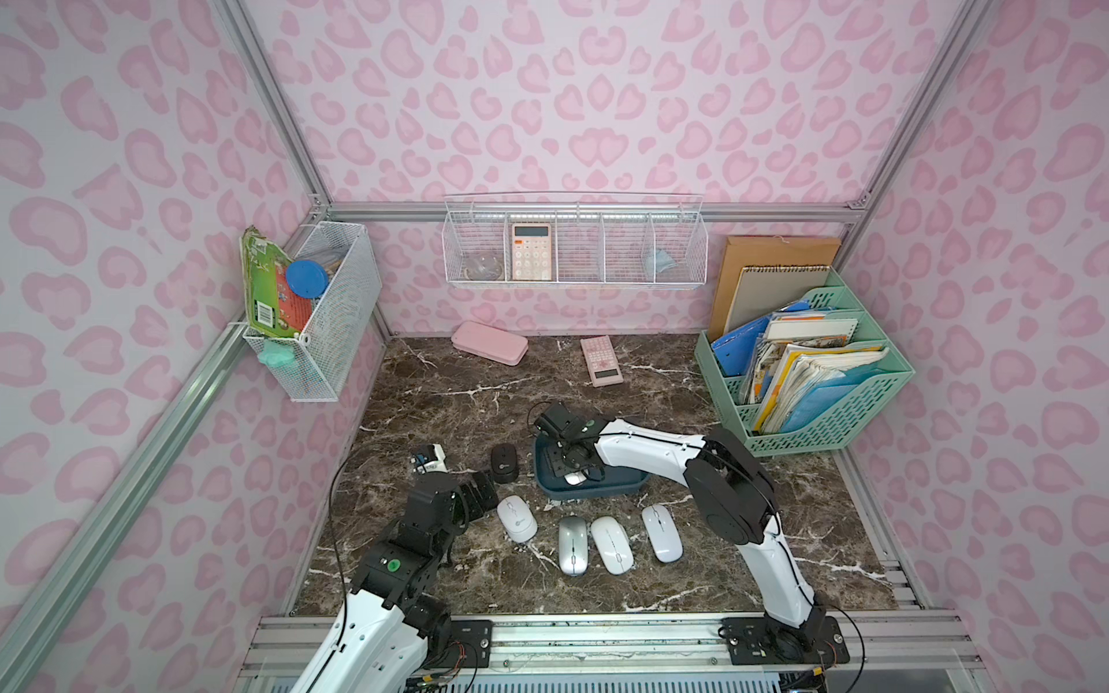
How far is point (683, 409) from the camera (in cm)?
106.7
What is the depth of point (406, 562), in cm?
54.6
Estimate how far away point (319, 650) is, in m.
0.479
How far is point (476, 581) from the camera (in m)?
0.817
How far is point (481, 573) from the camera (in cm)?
82.7
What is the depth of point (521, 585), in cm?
81.3
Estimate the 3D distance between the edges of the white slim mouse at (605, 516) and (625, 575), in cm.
11.5
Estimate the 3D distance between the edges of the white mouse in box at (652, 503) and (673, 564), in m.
0.118
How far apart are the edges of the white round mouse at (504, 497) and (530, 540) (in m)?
0.102
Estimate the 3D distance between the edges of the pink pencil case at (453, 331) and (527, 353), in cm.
22.1
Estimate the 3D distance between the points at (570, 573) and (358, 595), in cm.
41.0
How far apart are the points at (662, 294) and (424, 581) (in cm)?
89.8
